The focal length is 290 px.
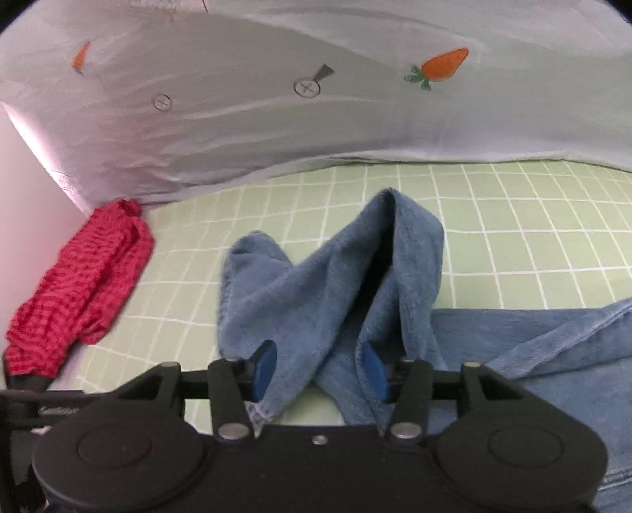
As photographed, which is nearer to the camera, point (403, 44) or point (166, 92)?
point (403, 44)

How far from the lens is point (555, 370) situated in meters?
0.135

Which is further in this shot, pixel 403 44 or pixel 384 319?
pixel 403 44

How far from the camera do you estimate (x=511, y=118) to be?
240 millimetres

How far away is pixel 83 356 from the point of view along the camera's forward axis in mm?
251

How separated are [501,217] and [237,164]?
12.38 inches

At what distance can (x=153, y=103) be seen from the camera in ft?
0.926

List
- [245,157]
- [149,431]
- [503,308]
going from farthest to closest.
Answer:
[245,157]
[503,308]
[149,431]

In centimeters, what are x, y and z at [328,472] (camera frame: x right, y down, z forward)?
(0.1, 3.6, 4.4)

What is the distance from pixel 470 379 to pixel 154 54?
1.298 ft

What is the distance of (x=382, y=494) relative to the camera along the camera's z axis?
3.8 cm

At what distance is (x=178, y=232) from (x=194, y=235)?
0.036m

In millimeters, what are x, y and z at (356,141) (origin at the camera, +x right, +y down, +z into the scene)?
(38, -149, 311)

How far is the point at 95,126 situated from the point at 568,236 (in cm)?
61.6

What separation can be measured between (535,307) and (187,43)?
0.403 m

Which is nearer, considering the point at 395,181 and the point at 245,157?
the point at 395,181

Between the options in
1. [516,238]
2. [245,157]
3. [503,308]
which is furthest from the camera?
[245,157]

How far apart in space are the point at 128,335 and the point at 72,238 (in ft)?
1.124

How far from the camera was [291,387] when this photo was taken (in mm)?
162

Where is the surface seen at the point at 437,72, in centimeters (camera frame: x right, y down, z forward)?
(11.1, -19.5, 22.1)

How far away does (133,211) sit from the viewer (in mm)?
401

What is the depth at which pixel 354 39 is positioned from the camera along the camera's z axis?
0.208 meters

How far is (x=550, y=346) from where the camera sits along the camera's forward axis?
0.140m
